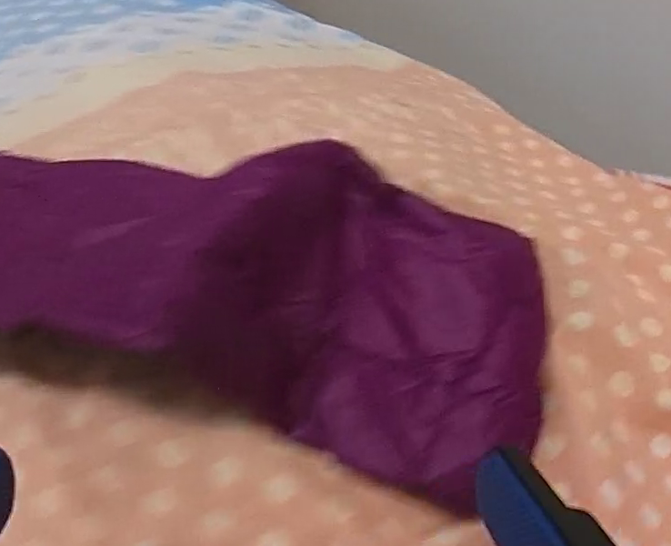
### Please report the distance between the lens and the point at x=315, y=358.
0.188 meters

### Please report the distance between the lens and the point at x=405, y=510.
0.172 meters

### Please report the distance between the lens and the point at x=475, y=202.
0.263 meters

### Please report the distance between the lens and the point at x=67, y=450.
0.173 meters

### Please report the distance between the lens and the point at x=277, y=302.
0.187 meters

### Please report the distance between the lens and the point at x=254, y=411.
0.188 meters

